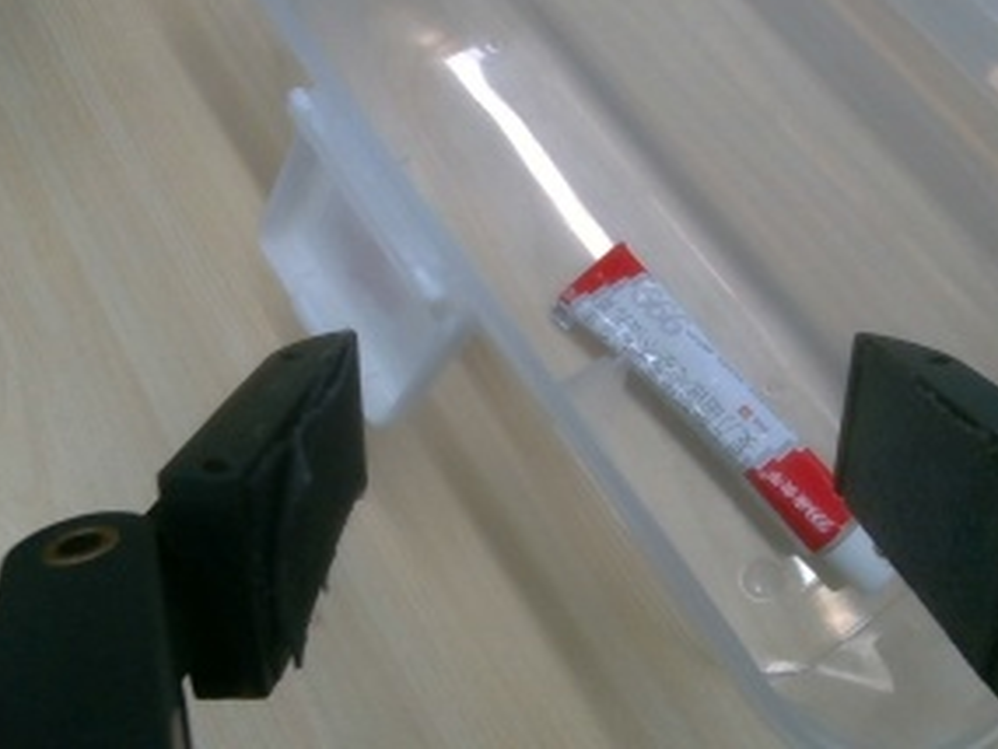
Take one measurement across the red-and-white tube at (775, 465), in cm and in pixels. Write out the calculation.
Real size ~ 12.8 cm
Opposite edges: (584, 272), (887, 579)
Size in the image = sqrt((887 - 584)**2 + (579 - 272)**2) = 431 px
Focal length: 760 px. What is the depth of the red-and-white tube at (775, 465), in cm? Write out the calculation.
Depth = focal length * real size / size in the image = 760 * 12.8 / 431 = 22.6 cm
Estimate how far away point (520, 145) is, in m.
0.277
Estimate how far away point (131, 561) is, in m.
0.062
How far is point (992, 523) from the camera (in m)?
0.073
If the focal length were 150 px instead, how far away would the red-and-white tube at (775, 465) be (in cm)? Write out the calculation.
Depth = focal length * real size / size in the image = 150 * 12.8 / 431 = 4.5 cm
